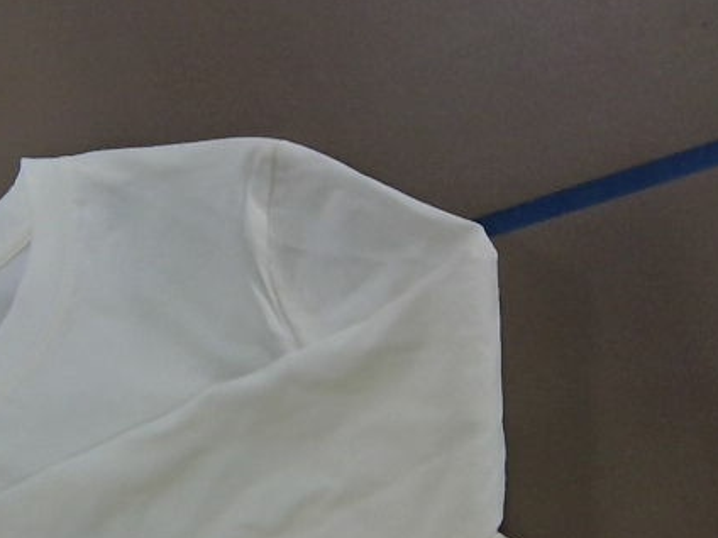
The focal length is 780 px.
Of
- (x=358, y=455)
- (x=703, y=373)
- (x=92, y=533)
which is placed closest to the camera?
(x=703, y=373)

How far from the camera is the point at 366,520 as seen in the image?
1.061 feet

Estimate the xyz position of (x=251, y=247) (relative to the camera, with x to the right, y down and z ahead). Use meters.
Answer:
(-0.048, -0.009, 0.347)

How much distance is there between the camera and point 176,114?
1.226ft

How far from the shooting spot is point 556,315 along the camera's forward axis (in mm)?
320

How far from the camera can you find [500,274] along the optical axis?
1.077 ft

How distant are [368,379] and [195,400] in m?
0.08

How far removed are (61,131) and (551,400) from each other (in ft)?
0.87

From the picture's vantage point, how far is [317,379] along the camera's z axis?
0.34 metres

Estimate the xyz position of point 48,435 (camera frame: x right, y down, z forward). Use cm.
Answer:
(-14.3, 7.7, 36.3)

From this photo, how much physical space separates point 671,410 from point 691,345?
2.6 centimetres

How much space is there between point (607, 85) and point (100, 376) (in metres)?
0.26

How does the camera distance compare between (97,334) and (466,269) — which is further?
(97,334)

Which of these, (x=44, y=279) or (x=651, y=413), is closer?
(x=651, y=413)

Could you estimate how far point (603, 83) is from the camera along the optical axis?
1.069 ft

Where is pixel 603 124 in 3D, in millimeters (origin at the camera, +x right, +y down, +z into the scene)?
(102, -60, 324)

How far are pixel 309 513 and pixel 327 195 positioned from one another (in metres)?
0.14

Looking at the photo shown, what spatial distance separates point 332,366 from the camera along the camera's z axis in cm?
33.3

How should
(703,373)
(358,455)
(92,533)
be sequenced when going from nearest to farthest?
(703,373), (358,455), (92,533)

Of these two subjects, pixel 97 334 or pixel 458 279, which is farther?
pixel 97 334

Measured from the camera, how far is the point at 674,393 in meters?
0.30

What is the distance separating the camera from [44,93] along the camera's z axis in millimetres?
394

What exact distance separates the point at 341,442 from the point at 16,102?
0.24 metres
